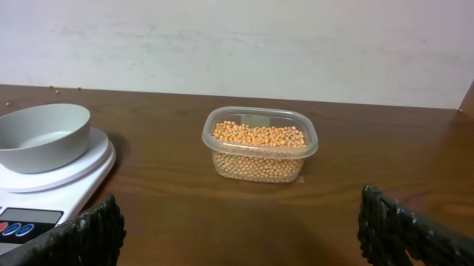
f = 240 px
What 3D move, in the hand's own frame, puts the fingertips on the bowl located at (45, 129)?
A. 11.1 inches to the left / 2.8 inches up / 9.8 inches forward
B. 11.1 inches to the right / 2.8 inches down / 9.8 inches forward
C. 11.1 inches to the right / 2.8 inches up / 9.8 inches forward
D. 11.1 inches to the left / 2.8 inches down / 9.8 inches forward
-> D
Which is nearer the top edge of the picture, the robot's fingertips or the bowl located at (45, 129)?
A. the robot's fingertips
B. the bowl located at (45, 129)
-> B
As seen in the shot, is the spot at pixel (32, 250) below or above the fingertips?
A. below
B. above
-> A
